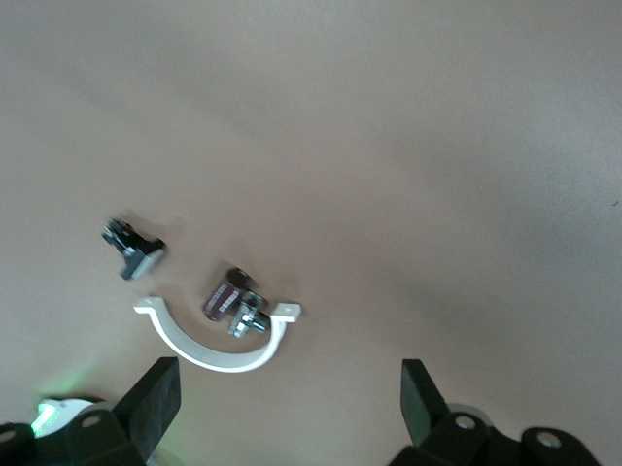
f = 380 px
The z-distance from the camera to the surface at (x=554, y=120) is twenty-nine centimetres.
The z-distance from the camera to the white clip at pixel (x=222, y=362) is forty-six centimetres.
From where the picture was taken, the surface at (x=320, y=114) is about thirty-three centimetres away.
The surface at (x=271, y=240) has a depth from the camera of thirty-nine centimetres.
